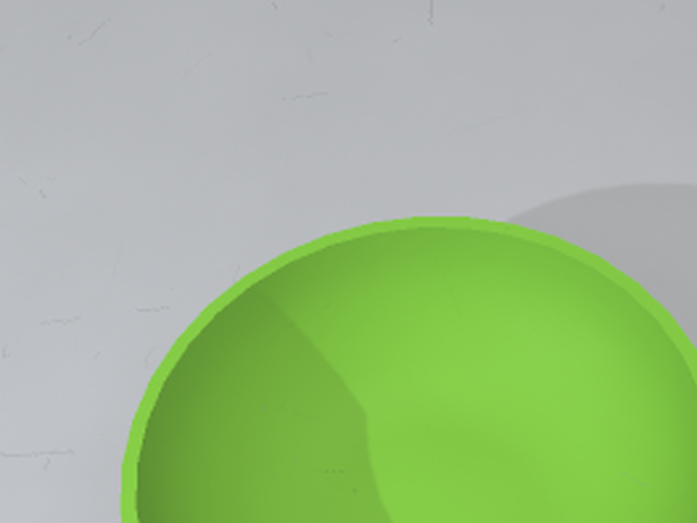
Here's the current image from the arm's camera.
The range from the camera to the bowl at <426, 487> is 28.2 cm.
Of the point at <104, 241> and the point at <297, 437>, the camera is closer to the point at <297, 437>.
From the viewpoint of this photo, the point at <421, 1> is 37.8 cm away.
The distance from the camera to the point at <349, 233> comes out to 28.8 cm.
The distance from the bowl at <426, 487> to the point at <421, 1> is 15.1 cm.
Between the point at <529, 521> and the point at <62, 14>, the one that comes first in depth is the point at <529, 521>.
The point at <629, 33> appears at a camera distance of 36.0 cm.
